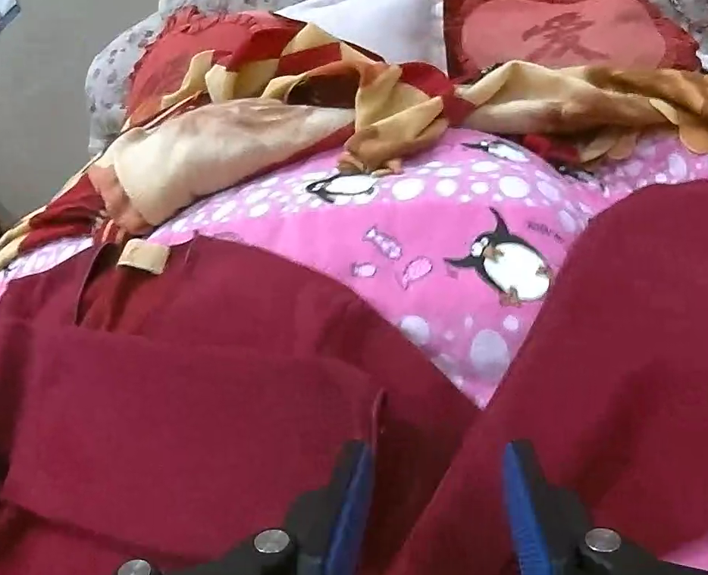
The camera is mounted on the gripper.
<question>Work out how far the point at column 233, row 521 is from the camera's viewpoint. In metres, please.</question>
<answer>0.158 m</answer>
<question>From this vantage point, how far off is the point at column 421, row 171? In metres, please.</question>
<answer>0.287 m</answer>
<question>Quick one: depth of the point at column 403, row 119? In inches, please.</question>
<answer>12.6 in</answer>
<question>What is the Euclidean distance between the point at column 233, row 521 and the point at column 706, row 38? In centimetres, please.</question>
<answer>105.4 cm</answer>
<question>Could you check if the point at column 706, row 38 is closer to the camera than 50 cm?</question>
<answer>No</answer>
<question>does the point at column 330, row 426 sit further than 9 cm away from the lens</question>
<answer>Yes</answer>
